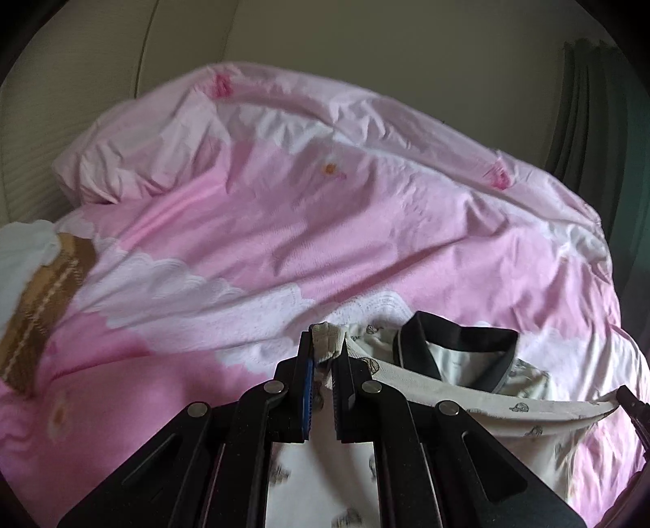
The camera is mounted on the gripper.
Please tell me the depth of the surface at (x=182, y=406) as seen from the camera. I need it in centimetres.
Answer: 16.8 centimetres
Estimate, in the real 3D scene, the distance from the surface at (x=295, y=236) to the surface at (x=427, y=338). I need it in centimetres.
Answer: 21.5 centimetres
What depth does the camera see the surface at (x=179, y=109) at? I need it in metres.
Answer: 0.329 metres
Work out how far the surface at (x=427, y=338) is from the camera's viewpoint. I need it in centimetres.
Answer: 25.4 centimetres
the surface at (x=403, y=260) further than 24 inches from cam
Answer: No
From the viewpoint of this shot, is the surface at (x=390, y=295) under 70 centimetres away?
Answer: Yes
